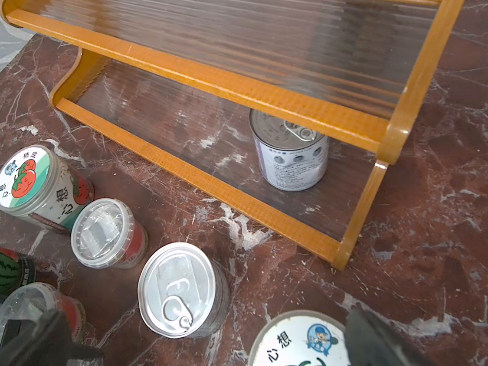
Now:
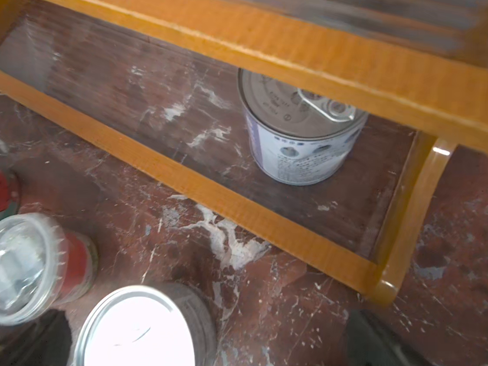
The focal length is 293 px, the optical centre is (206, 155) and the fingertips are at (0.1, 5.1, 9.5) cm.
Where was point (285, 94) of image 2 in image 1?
[276, 125]
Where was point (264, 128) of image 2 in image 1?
[263, 144]
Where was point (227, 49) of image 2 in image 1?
[241, 98]
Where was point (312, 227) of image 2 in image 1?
[302, 220]
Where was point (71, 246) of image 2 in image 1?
[135, 224]
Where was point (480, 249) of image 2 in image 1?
[418, 240]
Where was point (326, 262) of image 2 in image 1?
[307, 240]
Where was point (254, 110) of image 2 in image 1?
[258, 134]
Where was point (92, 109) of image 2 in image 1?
[149, 138]
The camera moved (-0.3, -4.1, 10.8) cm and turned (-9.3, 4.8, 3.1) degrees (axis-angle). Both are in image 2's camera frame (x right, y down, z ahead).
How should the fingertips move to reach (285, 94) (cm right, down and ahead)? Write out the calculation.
In image 1: (276, 125)
Lens distortion: small
With the camera's turn undone = (276, 125) rotated by (9.3, -4.8, -3.1) degrees = (249, 73)
Parallax in x = 249 - 285 = -36 px
Pixels from centre = 249 - 206 = 43 px
Depth = (focal length * move right - pixels from centre * move ahead) / parallax = (293 * (-0.3) - 43 * 10.8) / (-36) = (-87.9 - 464.4) / (-36) = -552.3 / (-36) = 15.3 cm
Right of the camera ≈ 4.1 cm
Down from the camera ≈ -3.0 cm
From the fingertips = (right, down, depth) - fingertips = (4.1, -3.0, 15.3) - (0.1, 5.1, 9.5) = (4.0, -8.1, 5.8) cm
Between the fingers? no
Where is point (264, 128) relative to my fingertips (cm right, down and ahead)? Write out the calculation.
In image 1: (263, 144)
Lens distortion: small
With the camera's turn undone = (263, 144) rotated by (9.3, -4.8, -3.1) degrees = (237, 94)
Parallax in y = 94 - 128 = -34 px
Pixels from centre = 94 - 155 = -61 px
Depth = (focal length * move down - pixels from centre * move ahead) / parallax = (293 * (-4.1) - (-61) * 10.8) / (-34) = (-1201.3 - (-658.8)) / (-34) = -542.5 / (-34) = 16.0 cm
Right of the camera = (x - centre x) * depth / focal length = (264 - 206) * 16.0 / 293 = 3.2 cm
Down from the camera = (y - centre y) * depth / focal length = (128 - 155) * 16.0 / 293 = -1.5 cm
From the fingertips = (right, down, depth) - fingertips = (3.2, -1.5, 16.0) - (0.1, 5.1, 9.5) = (3.1, -6.6, 6.5) cm
Between the fingers? no
